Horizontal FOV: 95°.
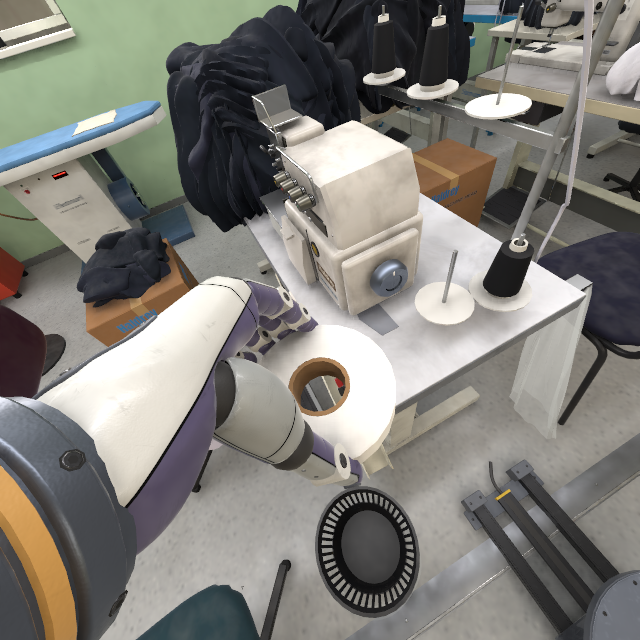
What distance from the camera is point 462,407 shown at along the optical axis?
1207mm

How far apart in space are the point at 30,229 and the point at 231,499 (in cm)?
294.9

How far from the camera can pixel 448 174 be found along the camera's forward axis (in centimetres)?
137.7

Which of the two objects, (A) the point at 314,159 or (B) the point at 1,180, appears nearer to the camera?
(A) the point at 314,159

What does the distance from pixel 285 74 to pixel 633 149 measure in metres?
2.77

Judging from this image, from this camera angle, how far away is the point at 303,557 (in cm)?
105.7

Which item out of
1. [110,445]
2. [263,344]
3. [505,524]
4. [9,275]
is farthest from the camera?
[9,275]

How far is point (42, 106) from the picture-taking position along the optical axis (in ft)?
6.88

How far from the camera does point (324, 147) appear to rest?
597 millimetres

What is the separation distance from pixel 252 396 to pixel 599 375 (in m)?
1.69

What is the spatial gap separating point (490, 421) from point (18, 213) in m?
3.68

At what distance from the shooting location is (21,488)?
0.05 m

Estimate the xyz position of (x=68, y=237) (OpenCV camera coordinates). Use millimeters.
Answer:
(-1885, -618, 2184)

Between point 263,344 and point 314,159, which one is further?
point 314,159

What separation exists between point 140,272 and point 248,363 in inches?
54.39

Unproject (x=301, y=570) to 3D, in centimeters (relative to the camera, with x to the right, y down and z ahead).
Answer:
(-6.6, 89.0, 103.6)

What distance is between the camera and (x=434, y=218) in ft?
2.87

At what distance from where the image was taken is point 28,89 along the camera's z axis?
2.02 metres

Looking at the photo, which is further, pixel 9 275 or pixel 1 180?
pixel 9 275

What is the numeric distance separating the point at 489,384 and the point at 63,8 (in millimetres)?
3354

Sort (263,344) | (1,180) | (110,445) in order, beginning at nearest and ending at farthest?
(110,445), (263,344), (1,180)

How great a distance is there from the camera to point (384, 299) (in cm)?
70.5

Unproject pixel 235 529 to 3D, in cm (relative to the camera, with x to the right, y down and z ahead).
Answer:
(-33.3, 82.5, 114.8)
